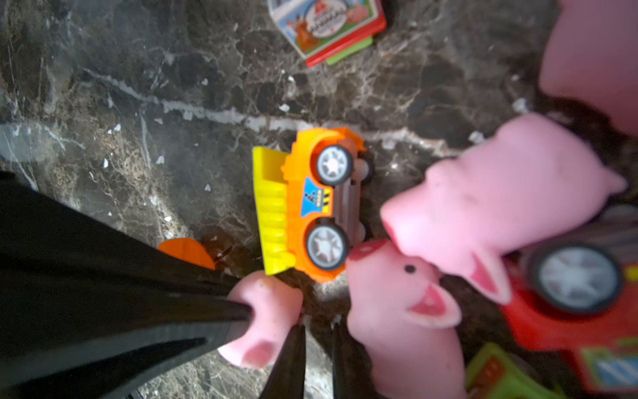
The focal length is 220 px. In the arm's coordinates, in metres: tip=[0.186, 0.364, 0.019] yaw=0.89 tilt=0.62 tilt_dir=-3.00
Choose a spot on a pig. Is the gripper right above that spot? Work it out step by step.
Pig: at (269, 311)
Spot straight below the gripper: (323, 324)
Offset right in the image ≈ -0.011 m
Offset up in the image ≈ 0.013 m
Image right, in the arm's axes = (cos(yaw), sin(yaw)) = (cos(0.89), sin(0.89)) = (0.629, 0.777)
Image up, in the arm's axes = (-sin(yaw), cos(yaw)) = (-0.777, 0.629)
Move = offset right × image right + offset up × image up = -0.011 × (0.629, 0.777) + 0.013 × (-0.777, 0.629) = (-0.017, 0.000) m
Goal = tip + move = (0.186, 0.364) + (-0.017, 0.000) = (0.169, 0.364) m
Distance to move = √((-0.017)² + 0.000²) = 0.017 m
Lined up (within 0.02 m)? 0.017 < 0.02, so yes
